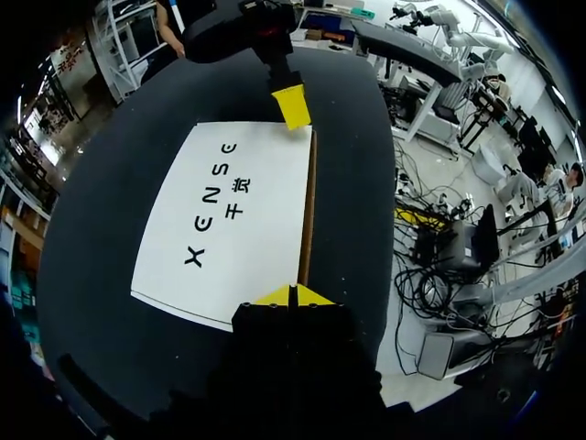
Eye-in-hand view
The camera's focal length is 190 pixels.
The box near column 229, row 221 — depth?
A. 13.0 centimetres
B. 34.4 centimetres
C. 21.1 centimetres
A. 13.0 centimetres
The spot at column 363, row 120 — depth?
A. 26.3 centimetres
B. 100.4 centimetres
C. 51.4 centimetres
A. 26.3 centimetres
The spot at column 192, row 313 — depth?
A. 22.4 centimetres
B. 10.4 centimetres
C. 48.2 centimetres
B. 10.4 centimetres
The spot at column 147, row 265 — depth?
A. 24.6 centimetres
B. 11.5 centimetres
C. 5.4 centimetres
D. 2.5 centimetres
B. 11.5 centimetres
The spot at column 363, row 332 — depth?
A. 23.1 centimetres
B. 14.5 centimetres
B. 14.5 centimetres
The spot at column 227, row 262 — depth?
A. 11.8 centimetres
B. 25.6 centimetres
A. 11.8 centimetres
